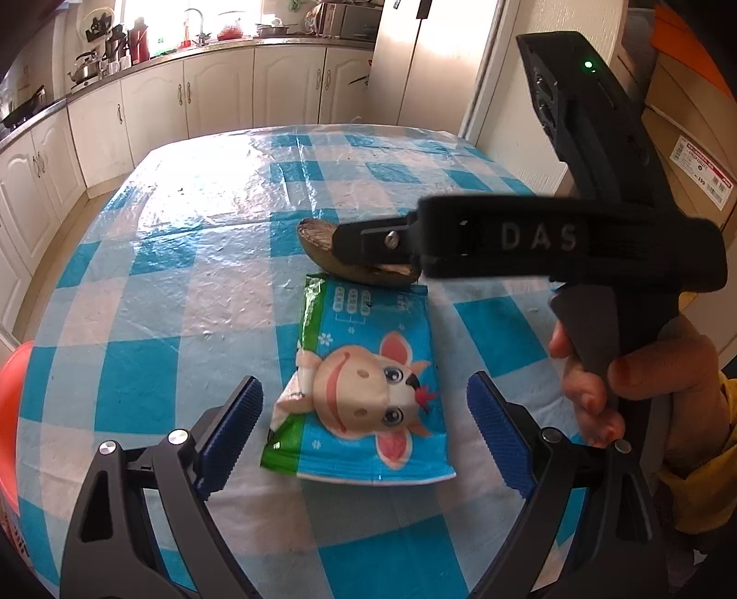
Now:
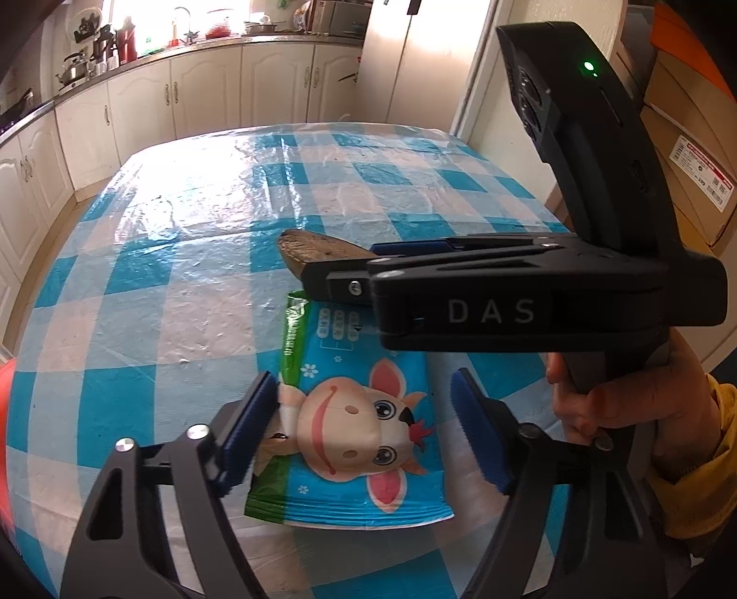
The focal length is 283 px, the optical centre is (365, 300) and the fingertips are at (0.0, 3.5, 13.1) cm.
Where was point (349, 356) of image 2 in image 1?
[362, 328]
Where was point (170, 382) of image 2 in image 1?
[194, 351]
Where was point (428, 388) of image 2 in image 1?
[433, 359]
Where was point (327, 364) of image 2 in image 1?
[341, 334]
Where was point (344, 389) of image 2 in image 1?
[357, 355]
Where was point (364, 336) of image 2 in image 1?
[375, 311]
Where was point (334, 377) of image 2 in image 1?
[348, 345]
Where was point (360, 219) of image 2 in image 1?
[372, 213]
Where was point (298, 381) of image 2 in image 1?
[315, 347]
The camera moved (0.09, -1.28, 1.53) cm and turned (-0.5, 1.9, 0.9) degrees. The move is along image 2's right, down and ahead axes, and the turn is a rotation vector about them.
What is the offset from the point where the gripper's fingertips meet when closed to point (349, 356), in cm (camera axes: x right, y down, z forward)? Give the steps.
Same point in image 1: (362, 328)
Lens distortion: small
Without the rotation = (362, 328) rotated by (0.5, -1.9, -0.9) degrees = (353, 326)
Shift in y = 326 − 356 = -30 px
Pixels from centre = 326 − 300 = 26 px
Depth = (focal length × move down − pixels from centre × move ahead) ÷ shift = (283 × (-1.28) − 26 × 1.53) ÷ (-30) = (-362.24 − 39.78) ÷ (-30) = -402.02 ÷ (-30) = 13.4 cm
Right of the camera = (x − centre x) × depth ÷ focal length = (349 − 365) × 13.4 ÷ 283 = -0.8 cm
Down from the camera = (y − centre y) × depth ÷ focal length = (356 − 300) × 13.4 ÷ 283 = 2.7 cm
From the fingertips = (right, down, depth) − fingertips = (-0.8, 2.7, 13.4) − (0.0, 3.5, 13.1) = (-0.8, -0.8, 0.3) cm
Between the fingers? maybe
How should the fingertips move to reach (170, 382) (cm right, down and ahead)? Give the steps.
Same point in image 1: (194, 351)
Lens distortion: too large to triangulate
Estimated depth ≈ 11.1 cm
Right of the camera ≈ -9.6 cm
Down from the camera ≈ 4.0 cm
From the fingertips = (right, down, depth) − fingertips = (-9.6, 4.0, 11.1) − (0.0, 3.5, 13.1) = (-9.6, 0.5, -2.0) cm
Between the fingers? no
